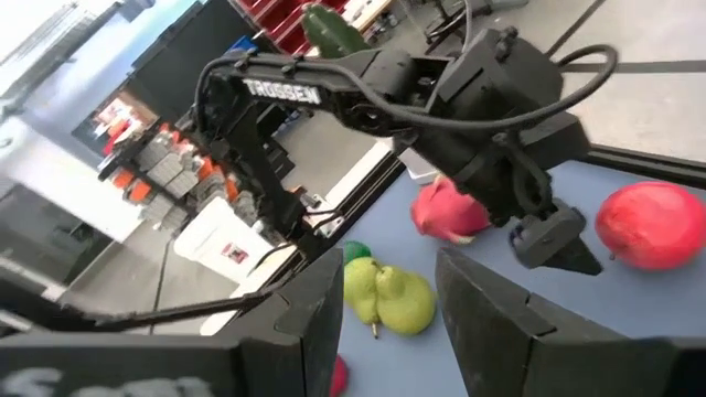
The pear near 405,293 doesn't move. Which way, right or left, does the red apple near 651,218 need to travel in the image to reach it?
a. right
b. left
Answer:
b
On screen, is the pear near 405,293 positioned down or up compared with the red apple near 651,218?
a. up
b. down
Answer:
b
